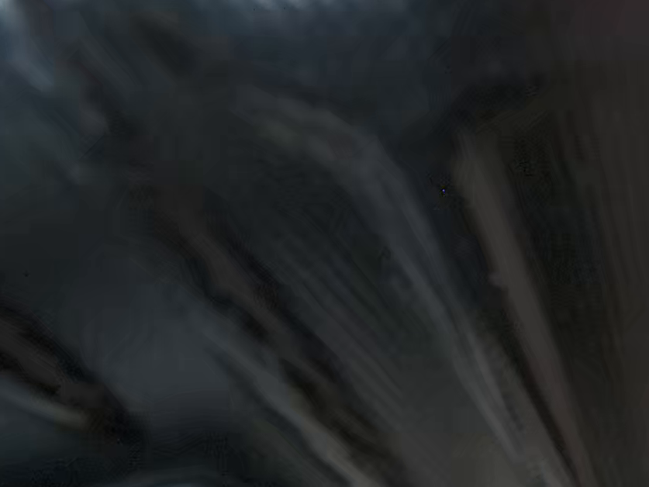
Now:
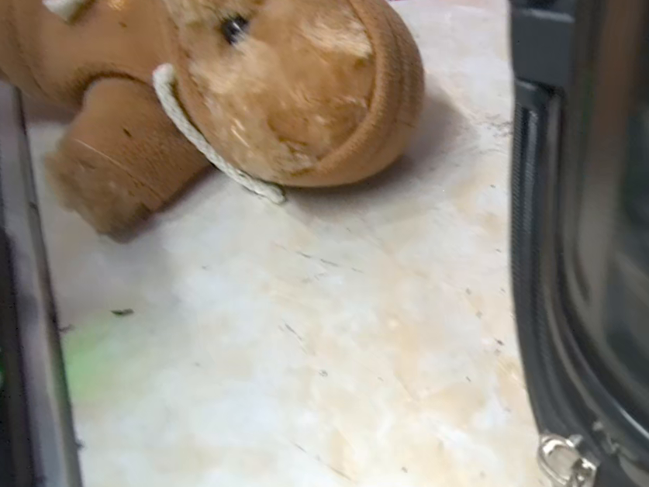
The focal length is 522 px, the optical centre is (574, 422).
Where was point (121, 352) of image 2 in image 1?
out of view
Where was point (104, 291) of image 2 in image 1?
out of view
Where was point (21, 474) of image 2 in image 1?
out of view
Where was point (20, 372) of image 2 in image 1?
out of view
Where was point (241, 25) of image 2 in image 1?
out of view
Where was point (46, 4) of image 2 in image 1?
out of view
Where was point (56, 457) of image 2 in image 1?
out of view
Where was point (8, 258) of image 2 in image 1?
out of view
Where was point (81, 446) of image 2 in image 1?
out of view
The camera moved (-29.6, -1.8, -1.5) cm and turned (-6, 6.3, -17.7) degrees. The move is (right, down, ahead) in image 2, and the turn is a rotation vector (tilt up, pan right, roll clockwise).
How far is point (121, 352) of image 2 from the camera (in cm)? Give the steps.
Match in image 1: out of view, so can't triangulate
Depth by eye ≈ 23.4 cm
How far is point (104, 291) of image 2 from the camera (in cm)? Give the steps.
Match in image 1: out of view, so can't triangulate
Depth by eye ≈ 25.0 cm
